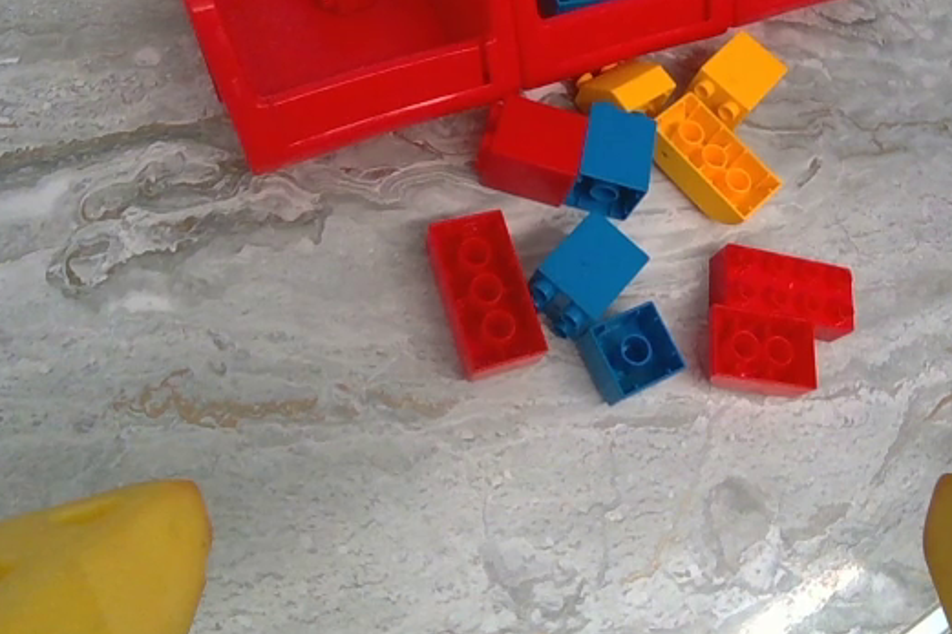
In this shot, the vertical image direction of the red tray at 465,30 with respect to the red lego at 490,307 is up.
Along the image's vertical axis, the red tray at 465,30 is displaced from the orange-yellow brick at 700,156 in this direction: up.
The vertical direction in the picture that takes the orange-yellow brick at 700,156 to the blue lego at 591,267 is down.
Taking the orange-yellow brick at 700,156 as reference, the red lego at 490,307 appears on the left side in the photo.
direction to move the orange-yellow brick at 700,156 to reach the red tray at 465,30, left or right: left
